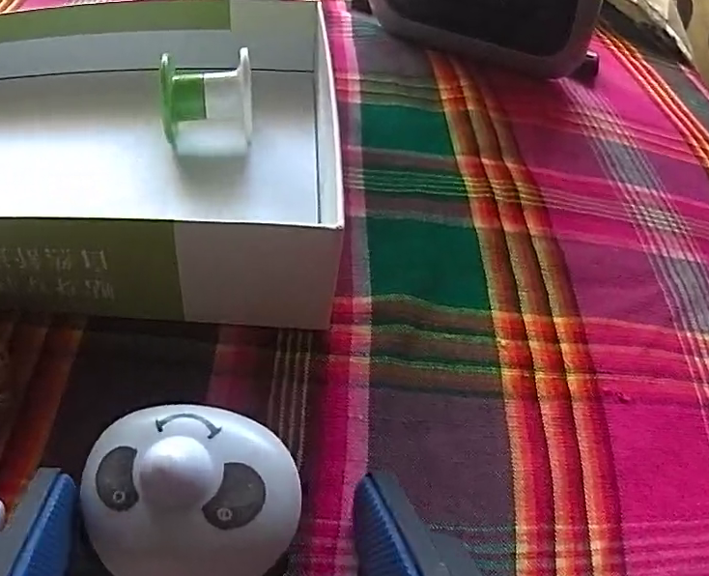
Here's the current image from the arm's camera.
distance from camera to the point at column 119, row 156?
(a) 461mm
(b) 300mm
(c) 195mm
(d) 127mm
c
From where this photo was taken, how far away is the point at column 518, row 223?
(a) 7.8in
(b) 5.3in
a
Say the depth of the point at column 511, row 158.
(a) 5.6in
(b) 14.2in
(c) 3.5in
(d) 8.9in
d
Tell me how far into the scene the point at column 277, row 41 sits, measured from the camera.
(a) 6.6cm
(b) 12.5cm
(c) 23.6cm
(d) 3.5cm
c
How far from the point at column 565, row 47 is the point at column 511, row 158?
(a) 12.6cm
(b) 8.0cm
b
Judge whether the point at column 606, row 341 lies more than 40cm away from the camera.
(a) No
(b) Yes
a
